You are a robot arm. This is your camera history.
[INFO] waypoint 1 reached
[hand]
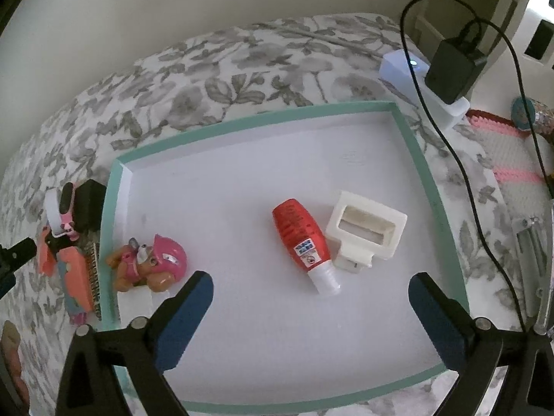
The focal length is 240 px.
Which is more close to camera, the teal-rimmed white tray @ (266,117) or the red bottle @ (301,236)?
the red bottle
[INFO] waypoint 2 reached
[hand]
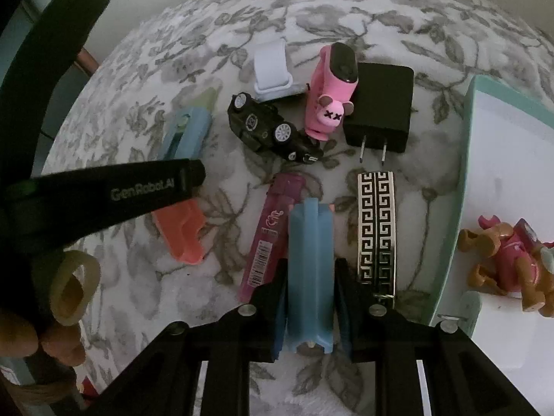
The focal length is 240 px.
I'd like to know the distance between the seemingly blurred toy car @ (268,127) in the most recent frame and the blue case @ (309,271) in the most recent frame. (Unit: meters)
about 0.081 m
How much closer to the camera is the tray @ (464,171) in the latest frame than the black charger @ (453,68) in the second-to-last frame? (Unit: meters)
0.068 m
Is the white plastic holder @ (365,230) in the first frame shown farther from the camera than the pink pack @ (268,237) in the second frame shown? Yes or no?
yes
